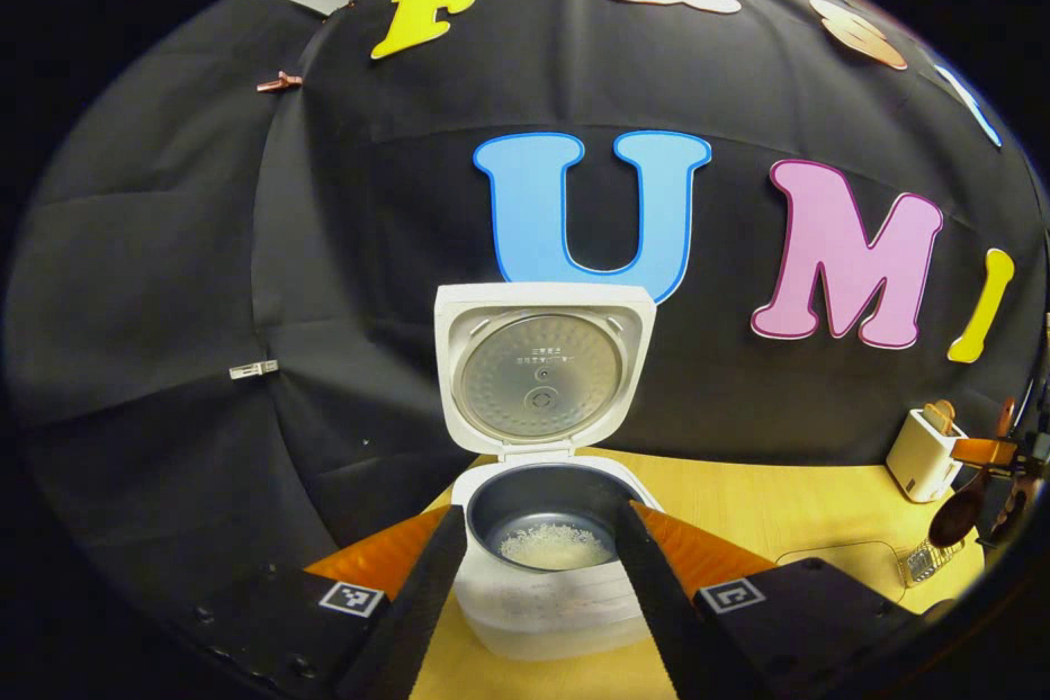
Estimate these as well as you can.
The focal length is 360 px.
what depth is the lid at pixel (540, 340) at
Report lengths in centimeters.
37.3cm
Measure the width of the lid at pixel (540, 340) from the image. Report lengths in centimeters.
22.6cm
